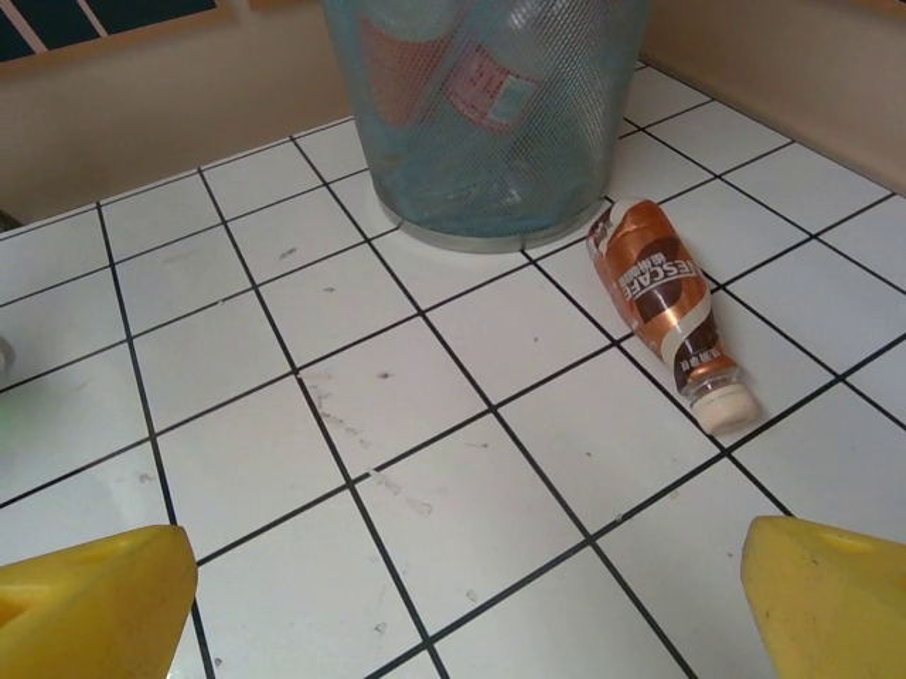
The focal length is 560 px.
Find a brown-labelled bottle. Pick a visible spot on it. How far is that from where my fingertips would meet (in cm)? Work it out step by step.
Where the fingertips would meet: pixel (465, 551), depth: about 9.3 cm
Brown-labelled bottle: pixel (658, 290), depth: about 34.5 cm
Forward = object depth - fingertip depth = 34.5 - 9.3 = 25.2 cm
Right of the fingertips: about 12.6 cm
Down from the fingertips: about -6.8 cm
Total distance = sqrt(forward^2 + right^2 + down^2) = sqrt(25.2^2 + 12.6^2 + (-6.8)^2) = 29.0 cm
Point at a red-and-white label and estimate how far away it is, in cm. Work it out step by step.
Position in the image: (491, 95)
Edges: (456, 70), (523, 113)
Apparent size = sqrt((523 - 456)^2 + (113 - 70)^2) = 80 px
Real size: about 5.0 cm
Distance = focal length * real size / apparent size = 560 * 5.0 / 80 = 35.0 cm
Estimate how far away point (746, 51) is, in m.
0.572
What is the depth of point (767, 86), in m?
0.569
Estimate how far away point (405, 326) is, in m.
0.410
